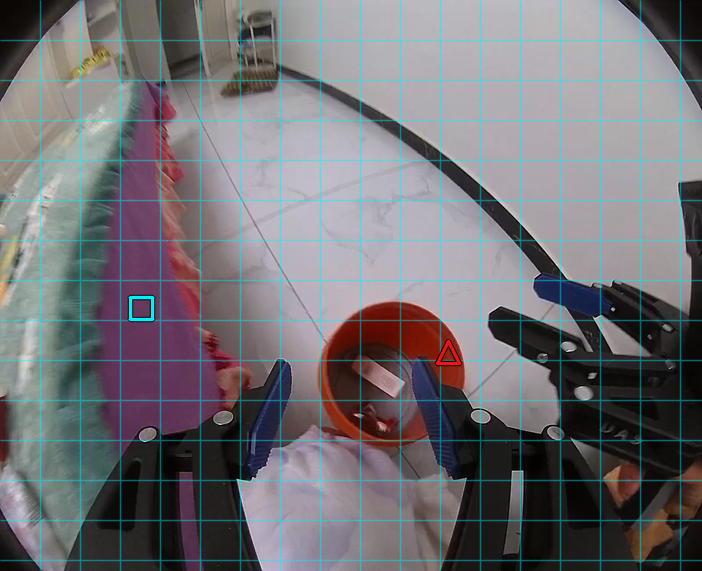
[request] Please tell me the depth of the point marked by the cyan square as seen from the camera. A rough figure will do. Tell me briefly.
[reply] Around 9 inches.
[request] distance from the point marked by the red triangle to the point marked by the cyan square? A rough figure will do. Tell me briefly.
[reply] Around 17 inches.
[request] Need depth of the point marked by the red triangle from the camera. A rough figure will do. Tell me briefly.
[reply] It's about 17 inches away.
